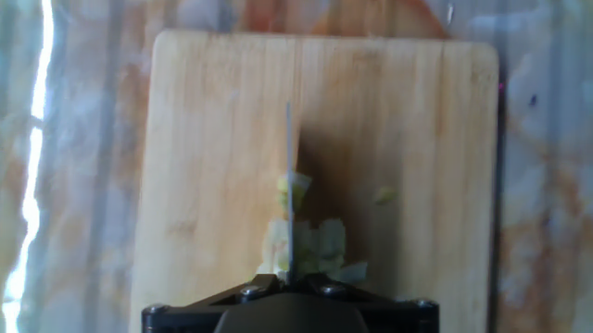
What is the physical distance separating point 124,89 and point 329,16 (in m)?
0.157

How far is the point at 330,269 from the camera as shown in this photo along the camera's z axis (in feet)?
0.856

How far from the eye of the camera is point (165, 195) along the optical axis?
0.282 metres

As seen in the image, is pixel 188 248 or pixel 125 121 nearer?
pixel 188 248

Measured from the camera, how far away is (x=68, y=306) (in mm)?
298

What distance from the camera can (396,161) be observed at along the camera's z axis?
0.281m

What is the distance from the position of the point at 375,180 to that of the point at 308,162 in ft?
0.155

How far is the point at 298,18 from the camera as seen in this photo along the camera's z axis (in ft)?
0.998

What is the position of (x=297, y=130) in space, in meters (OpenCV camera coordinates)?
(-0.001, -0.022, 0.283)

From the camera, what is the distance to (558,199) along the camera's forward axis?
296 mm

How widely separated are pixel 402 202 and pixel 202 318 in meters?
0.193

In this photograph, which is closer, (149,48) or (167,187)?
(167,187)

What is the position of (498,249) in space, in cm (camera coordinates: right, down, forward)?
(13.9, 6.1, 29.5)

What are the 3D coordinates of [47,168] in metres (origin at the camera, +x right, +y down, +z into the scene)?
(-0.181, 0.004, 0.302)

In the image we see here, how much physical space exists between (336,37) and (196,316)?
0.725 ft

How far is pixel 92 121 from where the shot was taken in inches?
11.93

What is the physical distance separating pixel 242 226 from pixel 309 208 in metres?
0.046

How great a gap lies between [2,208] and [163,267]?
130 mm

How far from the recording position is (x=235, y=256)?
0.280 meters

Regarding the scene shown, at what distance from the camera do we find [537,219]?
29.6cm
